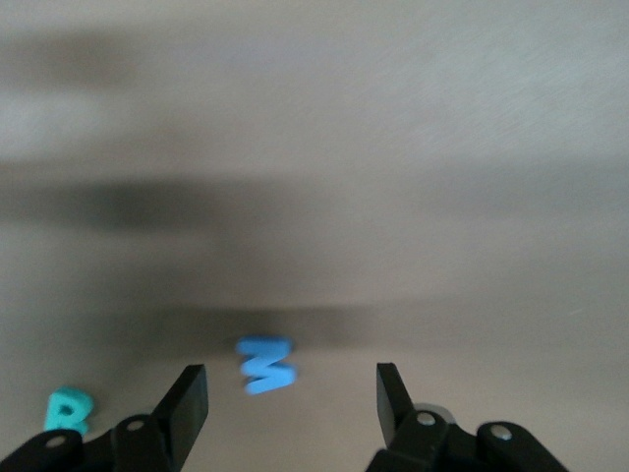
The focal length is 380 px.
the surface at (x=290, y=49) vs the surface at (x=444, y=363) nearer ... the surface at (x=290, y=49)
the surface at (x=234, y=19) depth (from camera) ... 7.9 inches
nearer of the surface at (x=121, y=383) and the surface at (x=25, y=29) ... the surface at (x=25, y=29)
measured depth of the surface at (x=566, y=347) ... 9.3 inches
